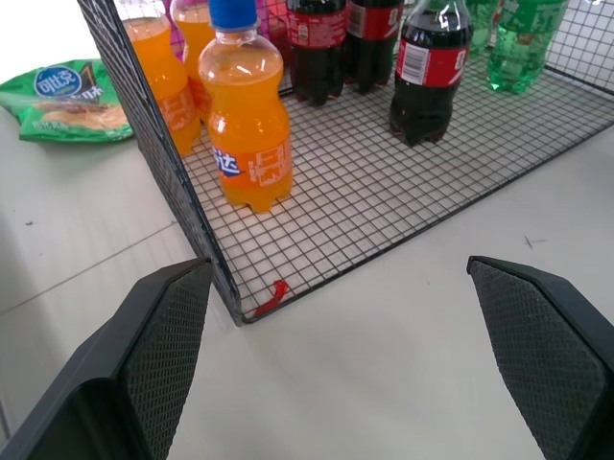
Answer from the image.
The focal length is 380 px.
**Which would the camera see as farther away: the surface at (92, 173) or the surface at (302, 215)?**
the surface at (92, 173)

**From the camera's viewpoint, is the surface at (367, 212) closer in than the surface at (208, 264)? Yes or no?**
no

**Q: distance between the surface at (92, 173) and the surface at (208, 264) (m)?**
about 0.338 metres

**0.06 metres — is the surface at (510, 265) closer than that to the camera? Yes or no?**
no

